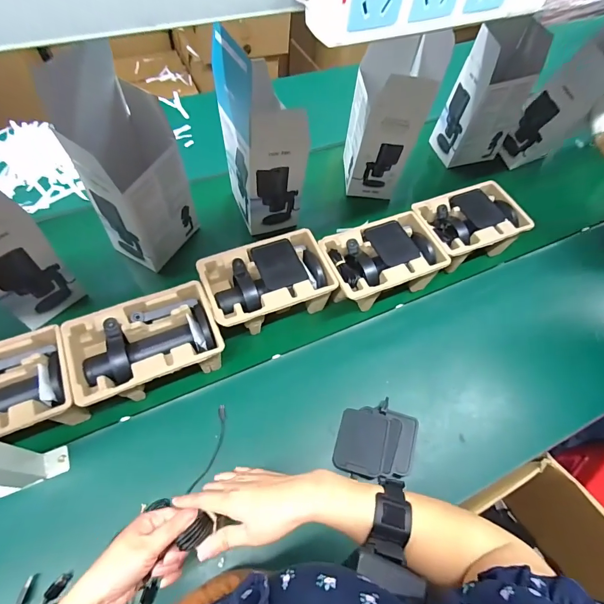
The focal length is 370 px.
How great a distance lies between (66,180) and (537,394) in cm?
111.6

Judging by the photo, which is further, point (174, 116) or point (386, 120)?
point (174, 116)

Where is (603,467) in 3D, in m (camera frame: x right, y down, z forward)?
(0.712, 0.390, 0.873)

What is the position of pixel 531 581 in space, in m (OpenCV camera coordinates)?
(0.159, 0.194, 0.257)

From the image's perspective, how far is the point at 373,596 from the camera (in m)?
0.243

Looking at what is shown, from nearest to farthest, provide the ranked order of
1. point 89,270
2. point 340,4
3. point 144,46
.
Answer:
point 340,4, point 89,270, point 144,46

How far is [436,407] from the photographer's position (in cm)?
66.1

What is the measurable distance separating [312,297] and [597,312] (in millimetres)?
720

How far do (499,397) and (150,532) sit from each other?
61.8cm

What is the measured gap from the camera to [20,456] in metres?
0.527

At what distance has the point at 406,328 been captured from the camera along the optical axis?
2.468 ft

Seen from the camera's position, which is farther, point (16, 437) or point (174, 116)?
point (174, 116)

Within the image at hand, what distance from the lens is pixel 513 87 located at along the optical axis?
0.859 m

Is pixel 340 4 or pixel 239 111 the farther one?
pixel 239 111

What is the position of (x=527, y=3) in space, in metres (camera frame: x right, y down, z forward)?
(0.154, -0.203, 0.252)

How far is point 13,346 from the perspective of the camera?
563 mm

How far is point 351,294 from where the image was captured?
0.663m

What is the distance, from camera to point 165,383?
25.58 inches

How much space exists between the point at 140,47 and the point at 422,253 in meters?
1.614

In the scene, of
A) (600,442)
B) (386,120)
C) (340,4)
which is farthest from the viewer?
(600,442)

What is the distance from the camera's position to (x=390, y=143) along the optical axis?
2.605 ft

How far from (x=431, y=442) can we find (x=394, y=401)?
8.7cm

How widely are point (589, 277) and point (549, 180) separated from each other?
0.327 m
